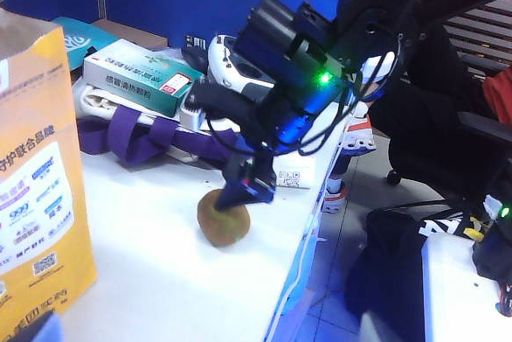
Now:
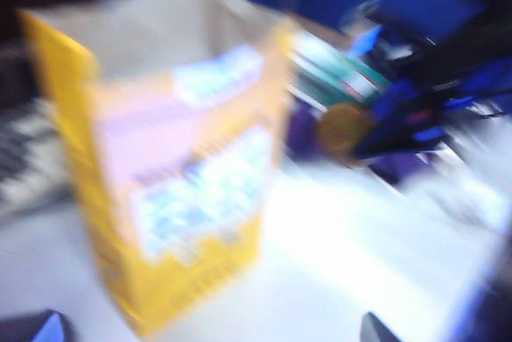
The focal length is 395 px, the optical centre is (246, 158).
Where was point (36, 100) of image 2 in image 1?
out of view
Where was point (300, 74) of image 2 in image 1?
[111, 78]
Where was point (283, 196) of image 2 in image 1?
[119, 206]
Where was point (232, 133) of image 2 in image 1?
[7, 151]
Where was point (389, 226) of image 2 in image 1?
hidden
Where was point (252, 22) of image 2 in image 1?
[10, 28]
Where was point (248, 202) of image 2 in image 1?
[59, 222]
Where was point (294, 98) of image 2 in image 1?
[114, 104]
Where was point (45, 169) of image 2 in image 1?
out of view
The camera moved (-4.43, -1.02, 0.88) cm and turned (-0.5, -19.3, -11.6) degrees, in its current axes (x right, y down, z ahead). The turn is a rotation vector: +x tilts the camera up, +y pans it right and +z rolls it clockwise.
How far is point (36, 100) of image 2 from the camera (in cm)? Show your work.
Same point in image 1: out of view, so can't triangulate
Depth by eye ≈ 54.8 cm
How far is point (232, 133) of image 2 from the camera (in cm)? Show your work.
Same point in image 1: (7, 151)
Lens distortion: small
With the camera's turn undone = (7, 151) rotated by (0.5, 19.3, 11.6) degrees = (168, 119)
Shift in x = 168 − 232 = -64 px
Pixels from centre = 168 − 246 = -78 px
Depth = (focal length × move right − pixels from centre × move ahead) / shift = (395 × (-4.43) − (-78) × 0.88) / (-64) = (-1749.85 − (-68.64)) / (-64) = -1681.21 / (-64) = 26.3 cm
